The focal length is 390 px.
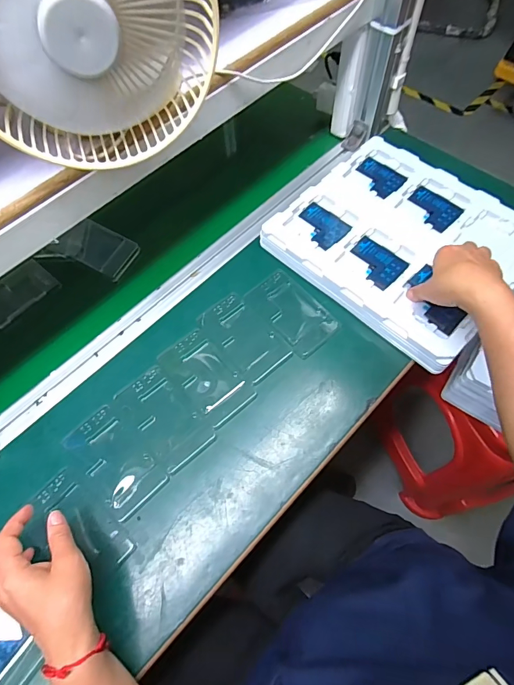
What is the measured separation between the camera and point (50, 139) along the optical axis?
349 millimetres

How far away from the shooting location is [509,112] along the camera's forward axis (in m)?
1.87

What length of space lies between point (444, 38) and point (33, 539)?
9.510 ft

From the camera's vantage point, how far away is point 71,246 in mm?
607

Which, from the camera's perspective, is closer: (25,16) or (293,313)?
(25,16)

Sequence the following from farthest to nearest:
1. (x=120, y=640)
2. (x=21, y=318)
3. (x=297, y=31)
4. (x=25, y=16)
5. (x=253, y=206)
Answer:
1. (x=253, y=206)
2. (x=21, y=318)
3. (x=297, y=31)
4. (x=120, y=640)
5. (x=25, y=16)

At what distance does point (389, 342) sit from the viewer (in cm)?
52.4

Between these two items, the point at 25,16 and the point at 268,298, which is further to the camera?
the point at 268,298

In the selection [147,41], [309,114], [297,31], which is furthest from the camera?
[309,114]

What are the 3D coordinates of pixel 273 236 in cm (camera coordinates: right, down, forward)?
(2.4, -15.5, 57.8)

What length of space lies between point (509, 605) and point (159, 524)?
340 millimetres

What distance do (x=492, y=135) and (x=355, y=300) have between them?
2.01 metres

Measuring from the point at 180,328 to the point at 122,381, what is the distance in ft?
0.35

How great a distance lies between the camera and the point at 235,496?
1.460 feet

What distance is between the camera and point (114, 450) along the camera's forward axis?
1.525 ft

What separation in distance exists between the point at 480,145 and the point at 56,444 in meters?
2.35

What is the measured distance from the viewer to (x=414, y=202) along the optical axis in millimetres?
607

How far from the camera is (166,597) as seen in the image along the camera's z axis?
40.1 cm

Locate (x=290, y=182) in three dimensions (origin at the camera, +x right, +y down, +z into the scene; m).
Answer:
(0.057, -0.275, 0.681)

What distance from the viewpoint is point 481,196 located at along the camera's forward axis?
1.975 feet

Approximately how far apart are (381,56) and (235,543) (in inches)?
27.59

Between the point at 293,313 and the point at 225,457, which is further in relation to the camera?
the point at 293,313

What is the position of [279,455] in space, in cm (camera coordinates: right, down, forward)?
(2.7, 13.7, 46.8)
